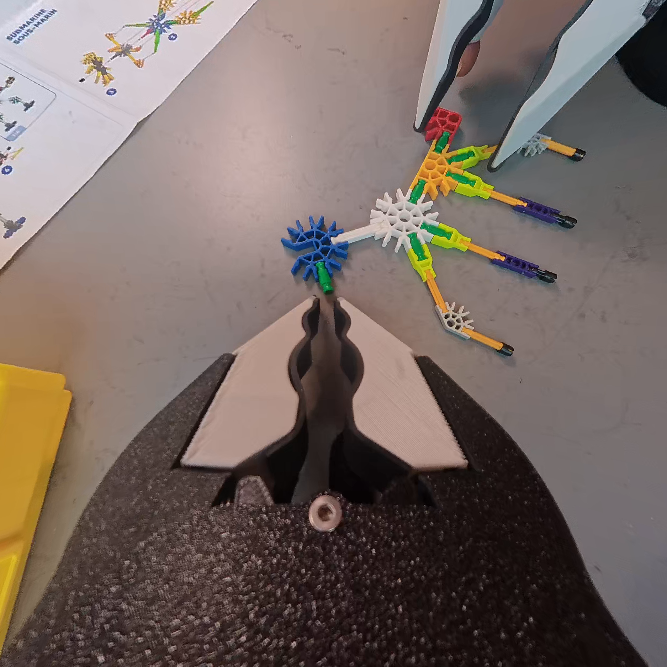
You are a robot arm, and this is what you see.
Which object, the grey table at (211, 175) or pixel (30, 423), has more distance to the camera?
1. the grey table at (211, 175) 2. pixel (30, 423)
1
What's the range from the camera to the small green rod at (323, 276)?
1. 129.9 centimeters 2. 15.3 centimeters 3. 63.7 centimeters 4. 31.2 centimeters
2
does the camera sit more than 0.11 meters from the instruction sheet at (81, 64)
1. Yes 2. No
1
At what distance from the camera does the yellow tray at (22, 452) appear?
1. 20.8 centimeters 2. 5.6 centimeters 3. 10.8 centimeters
3
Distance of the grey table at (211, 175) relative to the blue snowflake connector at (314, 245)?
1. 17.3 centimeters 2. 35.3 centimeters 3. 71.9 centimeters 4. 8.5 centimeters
4
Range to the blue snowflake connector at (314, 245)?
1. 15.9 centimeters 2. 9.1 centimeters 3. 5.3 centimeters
1
